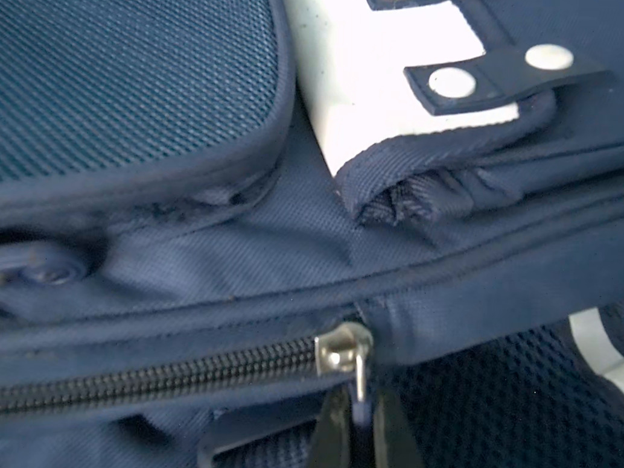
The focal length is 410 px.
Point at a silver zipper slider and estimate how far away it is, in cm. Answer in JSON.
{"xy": [345, 345], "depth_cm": 9.4}
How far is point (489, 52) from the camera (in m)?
0.13
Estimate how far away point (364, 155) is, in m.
0.11
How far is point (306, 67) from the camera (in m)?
0.13
